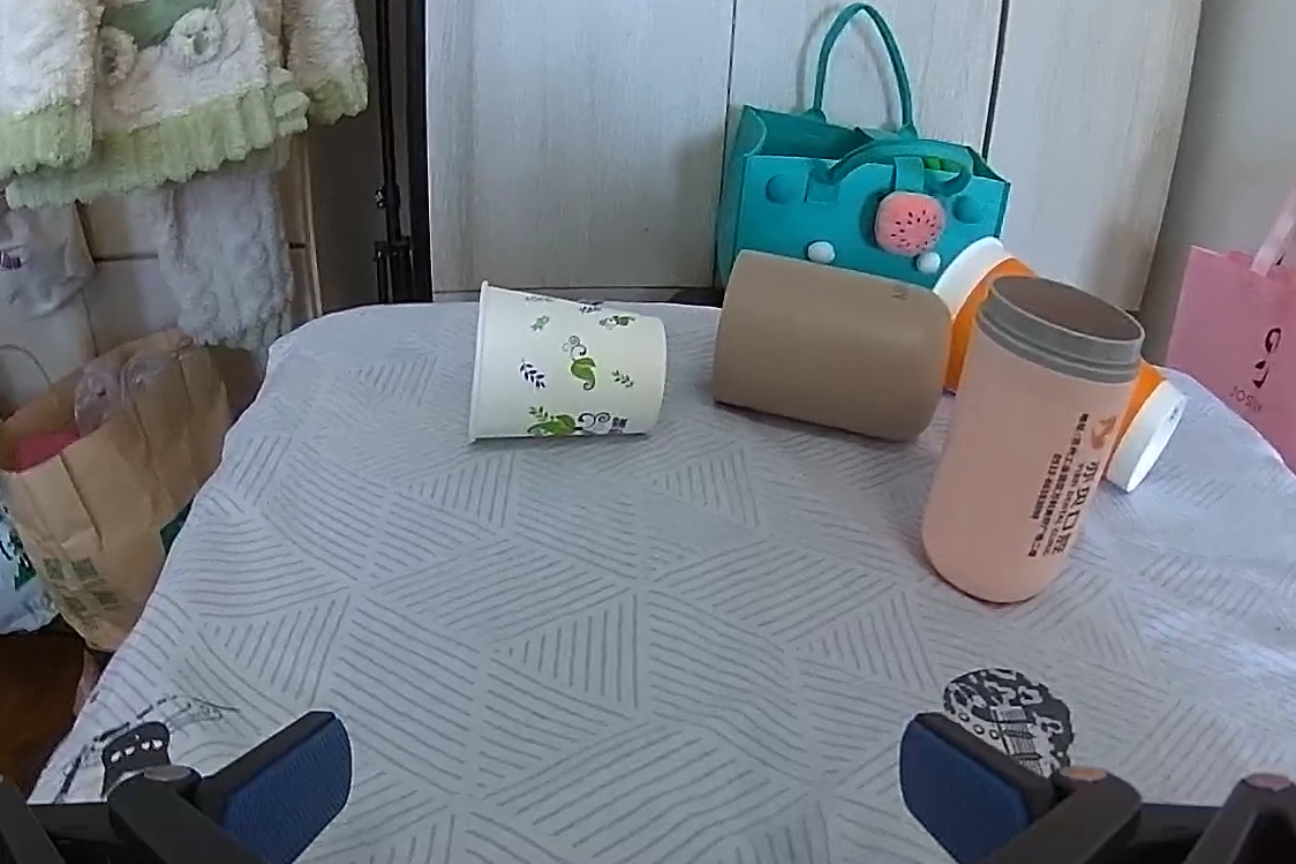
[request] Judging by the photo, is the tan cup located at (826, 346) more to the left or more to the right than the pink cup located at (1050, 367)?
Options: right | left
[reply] left
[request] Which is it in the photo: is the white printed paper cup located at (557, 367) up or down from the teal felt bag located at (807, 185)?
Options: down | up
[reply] down
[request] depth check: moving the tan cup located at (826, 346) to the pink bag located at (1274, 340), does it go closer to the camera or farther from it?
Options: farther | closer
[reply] farther
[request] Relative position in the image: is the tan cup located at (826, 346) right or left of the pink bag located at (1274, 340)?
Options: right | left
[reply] left
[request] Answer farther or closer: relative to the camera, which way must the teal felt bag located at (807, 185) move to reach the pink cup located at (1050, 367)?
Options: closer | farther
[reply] closer
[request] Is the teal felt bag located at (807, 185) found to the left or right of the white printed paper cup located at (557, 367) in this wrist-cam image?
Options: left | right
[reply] right
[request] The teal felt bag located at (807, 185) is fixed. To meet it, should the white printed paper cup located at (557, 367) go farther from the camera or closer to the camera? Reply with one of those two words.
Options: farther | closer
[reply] farther
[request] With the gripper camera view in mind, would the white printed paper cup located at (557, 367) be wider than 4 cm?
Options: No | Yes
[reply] Yes
